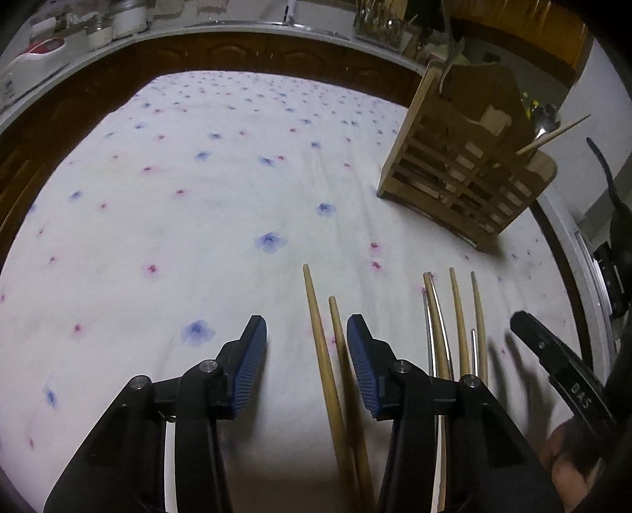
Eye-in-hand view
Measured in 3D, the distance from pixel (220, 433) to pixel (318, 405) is 58 millimeters.
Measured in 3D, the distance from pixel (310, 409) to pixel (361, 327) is 58 millimeters.
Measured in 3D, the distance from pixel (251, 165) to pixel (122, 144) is 165 millimeters.
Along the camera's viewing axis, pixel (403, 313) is 164 millimeters out.
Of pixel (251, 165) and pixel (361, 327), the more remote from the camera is pixel (251, 165).
